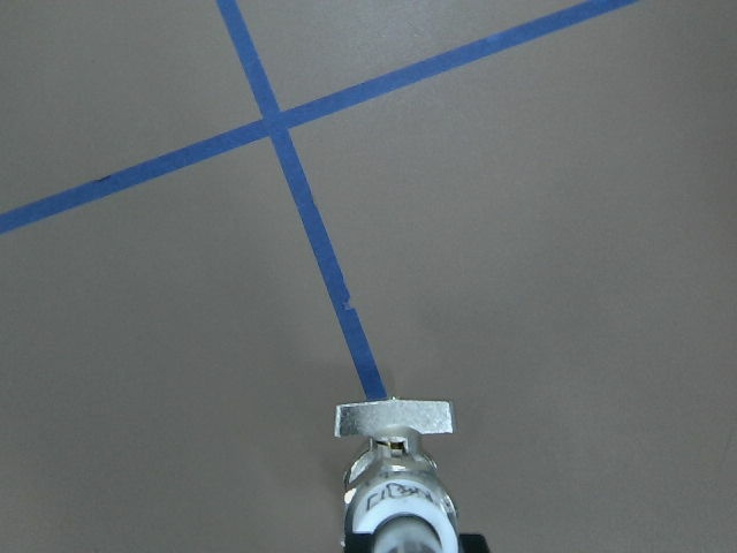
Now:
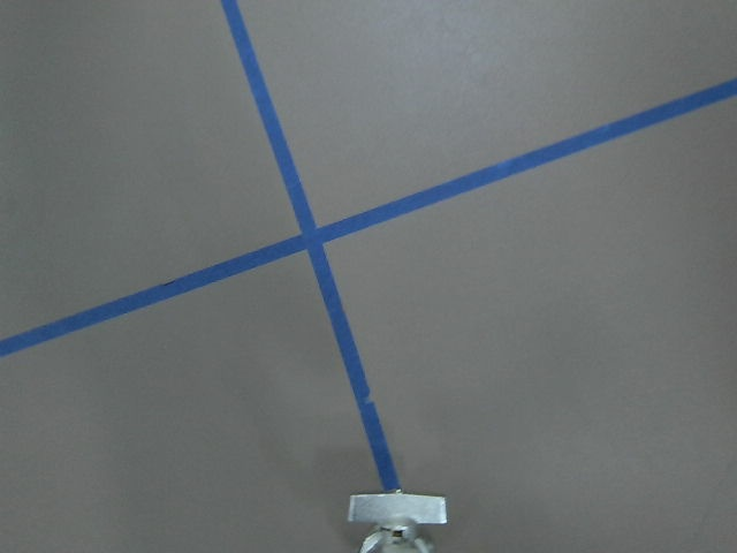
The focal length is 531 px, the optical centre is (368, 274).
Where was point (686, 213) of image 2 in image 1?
[696, 88]
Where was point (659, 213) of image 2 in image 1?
[666, 88]
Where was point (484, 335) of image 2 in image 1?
[479, 228]
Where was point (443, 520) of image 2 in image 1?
[449, 428]
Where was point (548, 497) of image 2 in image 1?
[559, 406]
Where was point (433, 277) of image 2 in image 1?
[419, 163]
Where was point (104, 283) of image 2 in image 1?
[23, 182]
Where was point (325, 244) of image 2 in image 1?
[290, 130]
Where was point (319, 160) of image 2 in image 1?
[282, 35]
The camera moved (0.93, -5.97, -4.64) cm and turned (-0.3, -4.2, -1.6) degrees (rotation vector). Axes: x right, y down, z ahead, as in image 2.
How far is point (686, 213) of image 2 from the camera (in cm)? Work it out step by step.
Match in image 1: (696, 88)
Lens distortion: small
Without the rotation = (696, 88) rotated by (0.3, 4.2, 1.6) degrees = (759, 86)
Disparity in y = 86 - 213 = -127 px
Pixels from centre = 86 - 274 = -188 px
Depth = (focal length · move down - pixels from centre · move ahead) / disparity = (531 · (-5.97) - (-188) · (-4.64)) / (-127) = (-3170.07 - 872.32) / (-127) = -4042.39 / (-127) = 31.8 cm
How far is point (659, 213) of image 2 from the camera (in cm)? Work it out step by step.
Match in image 1: (666, 88)
Lens distortion: small
Without the rotation = (666, 88) rotated by (0.3, 4.2, 1.6) degrees = (726, 86)
Disparity in y = 86 - 213 = -127 px
Pixels from centre = 86 - 274 = -188 px
Depth = (focal length · move down - pixels from centre · move ahead) / disparity = (531 · (-5.97) - (-188) · (-4.64)) / (-127) = (-3170.07 - 872.32) / (-127) = -4042.39 / (-127) = 31.8 cm
